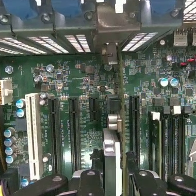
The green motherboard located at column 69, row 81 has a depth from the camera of 20.7 centimetres.
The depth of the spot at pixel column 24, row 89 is 20.8 centimetres.
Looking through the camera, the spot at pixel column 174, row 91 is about 20.7 centimetres away.
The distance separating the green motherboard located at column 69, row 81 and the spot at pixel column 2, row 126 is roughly 8.2 centimetres.
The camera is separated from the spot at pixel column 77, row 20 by 9.7 centimetres.
